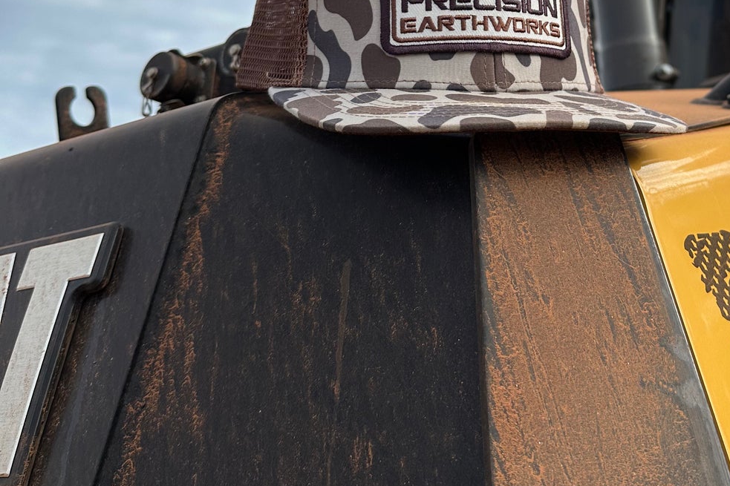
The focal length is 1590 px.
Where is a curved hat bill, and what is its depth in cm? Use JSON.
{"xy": [467, 110], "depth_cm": 81.8}
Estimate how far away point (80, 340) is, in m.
0.877
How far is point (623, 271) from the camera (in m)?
0.824
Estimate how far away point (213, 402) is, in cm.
81.7
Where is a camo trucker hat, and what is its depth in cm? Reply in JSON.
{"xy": [431, 20], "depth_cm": 87.0}
